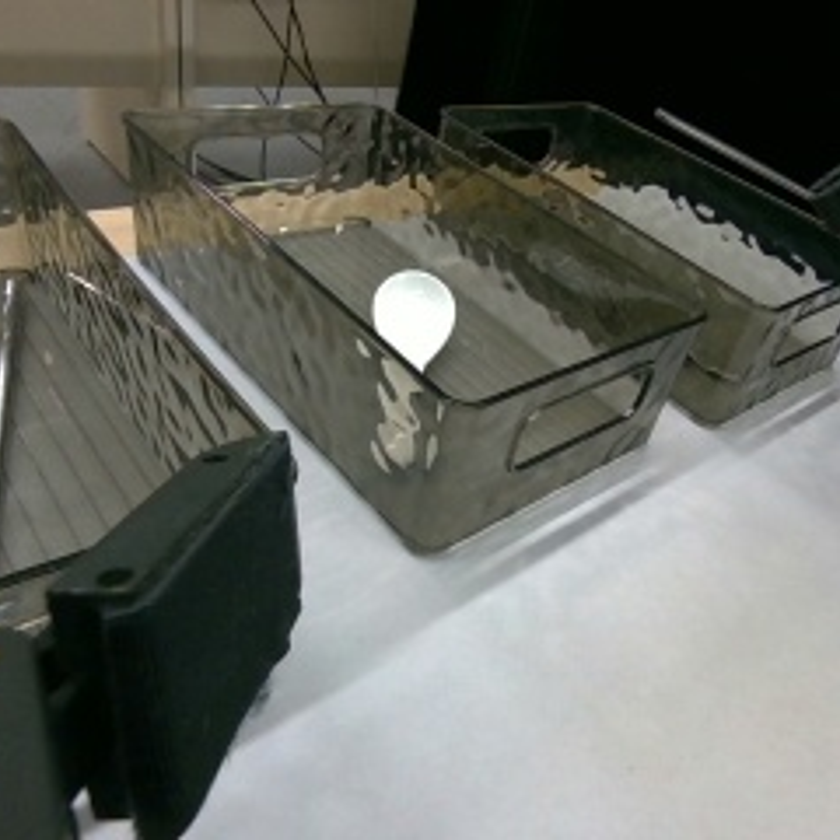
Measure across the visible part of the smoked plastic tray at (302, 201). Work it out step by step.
Physical span ~ 27.1 cm
Edges: (133, 164), (609, 458)
Span in the image = sqrt((609 - 133)**2 + (458 - 164)**2) = 559 px
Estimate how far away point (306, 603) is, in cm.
26.5
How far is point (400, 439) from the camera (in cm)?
27.2
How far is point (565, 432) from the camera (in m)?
0.37
